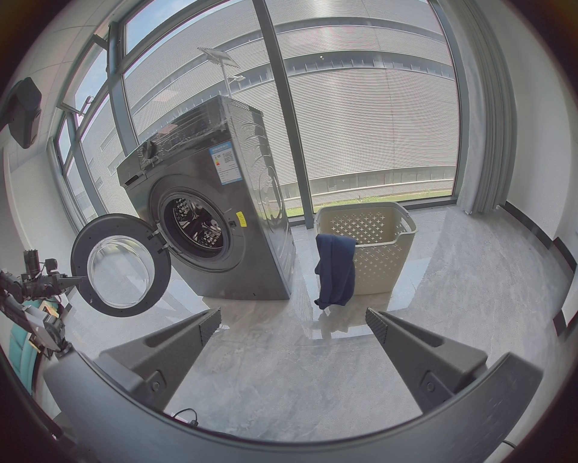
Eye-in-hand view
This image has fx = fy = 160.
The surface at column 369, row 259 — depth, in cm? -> 52.3 centimetres.
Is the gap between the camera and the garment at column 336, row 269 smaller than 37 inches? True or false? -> True.
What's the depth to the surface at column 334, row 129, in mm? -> 946 millimetres.
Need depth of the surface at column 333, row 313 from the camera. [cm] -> 62.2 centimetres.
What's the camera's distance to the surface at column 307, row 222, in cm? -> 119.9 centimetres.
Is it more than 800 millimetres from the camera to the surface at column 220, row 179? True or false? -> False.
